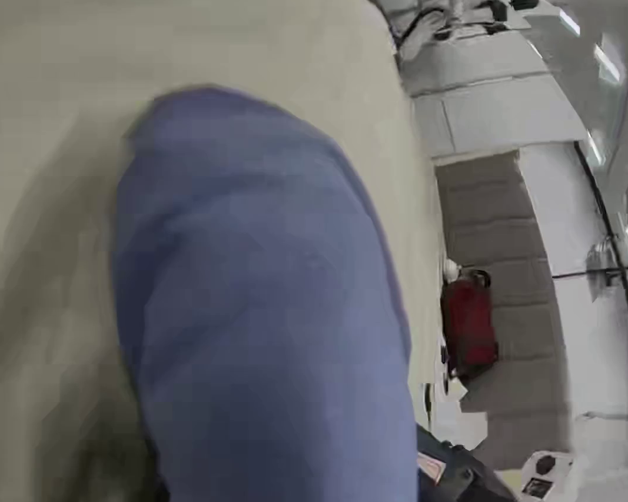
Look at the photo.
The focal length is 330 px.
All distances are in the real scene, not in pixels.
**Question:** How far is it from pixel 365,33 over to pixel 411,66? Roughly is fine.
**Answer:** My estimate is 356cm.

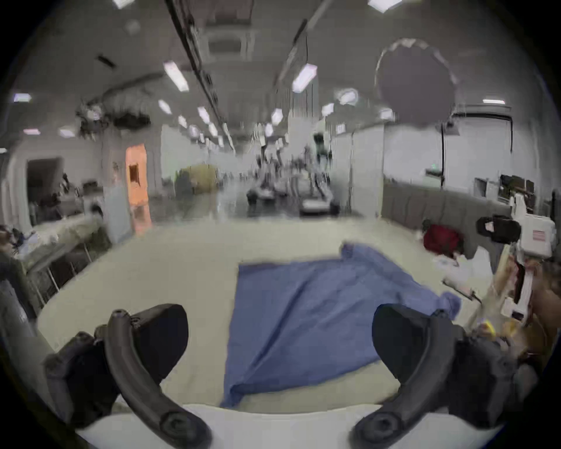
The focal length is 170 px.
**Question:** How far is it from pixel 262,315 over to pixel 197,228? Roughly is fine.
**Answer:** My estimate is 87cm.

